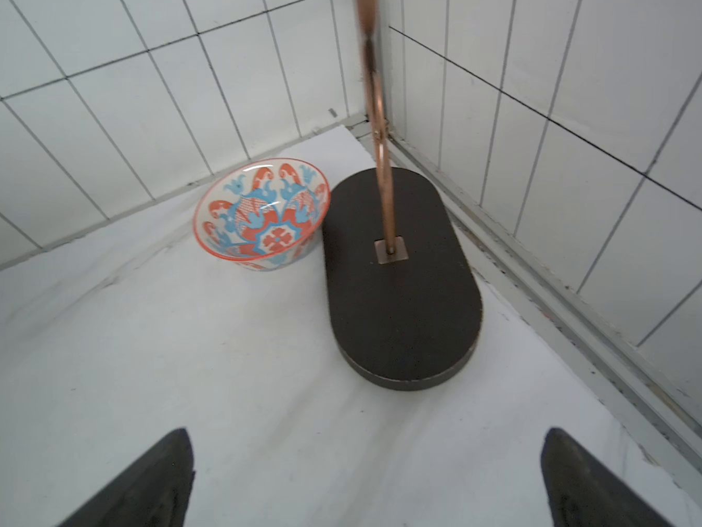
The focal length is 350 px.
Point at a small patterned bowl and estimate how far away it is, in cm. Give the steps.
Position in the image: (260, 213)
Endpoints: (209, 189), (316, 230)
Apparent span = sqrt((316 - 209)^2 + (230 - 189)^2) = 115 px
Actual span: about 10.9 cm
Depth = focal length * actual span / apparent span = 350 * 10.9 / 115 = 33.2 cm
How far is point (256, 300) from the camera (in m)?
0.320
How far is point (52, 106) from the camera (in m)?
0.340
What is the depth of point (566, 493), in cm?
8.5
